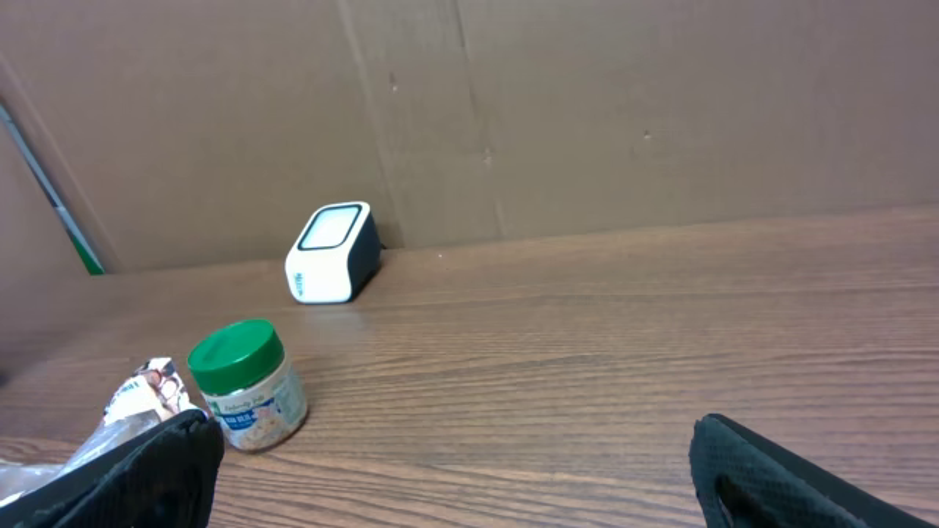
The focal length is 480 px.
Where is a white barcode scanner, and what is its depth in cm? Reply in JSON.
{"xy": [330, 266], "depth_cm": 56.1}
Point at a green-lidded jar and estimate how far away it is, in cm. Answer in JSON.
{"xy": [250, 383], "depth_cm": 34.9}
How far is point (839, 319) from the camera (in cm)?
37.3
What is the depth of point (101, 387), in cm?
51.6
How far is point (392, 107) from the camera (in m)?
0.615
